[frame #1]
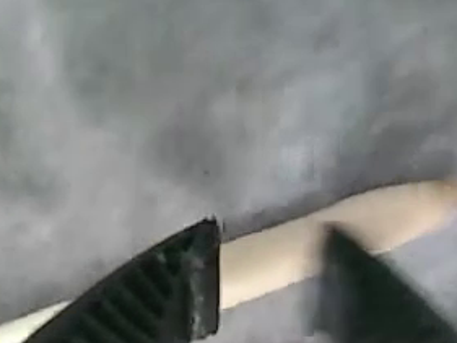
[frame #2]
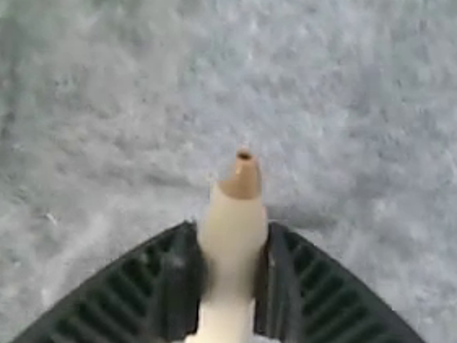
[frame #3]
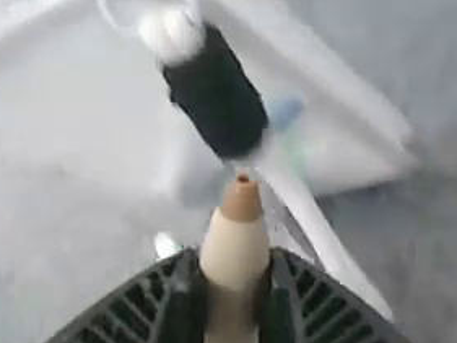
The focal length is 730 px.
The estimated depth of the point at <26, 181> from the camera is 47.6 centimetres.
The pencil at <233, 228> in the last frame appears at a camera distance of 12.1 centimetres.
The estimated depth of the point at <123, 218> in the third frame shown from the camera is 41.2 centimetres.
